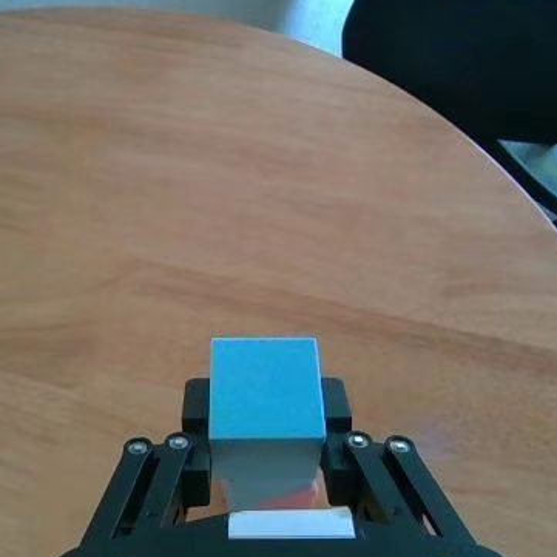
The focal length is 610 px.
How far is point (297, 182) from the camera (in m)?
0.34
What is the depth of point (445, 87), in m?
0.96
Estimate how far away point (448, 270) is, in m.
0.30
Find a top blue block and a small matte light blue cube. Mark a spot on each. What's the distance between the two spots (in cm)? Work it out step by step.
Top blue block: at (267, 397), depth ≈ 16.0 cm
Small matte light blue cube: at (267, 431), depth ≈ 15.4 cm
Offset in the image plane ≈ 0.7 cm
Depth offset = 16.0 - 15.4 = 0.6 cm
Straight-line distance = sqrt(offset in the image plane^2 + depth offset^2) = sqrt(0.7^2 + 0.6^2) = 0.9 cm
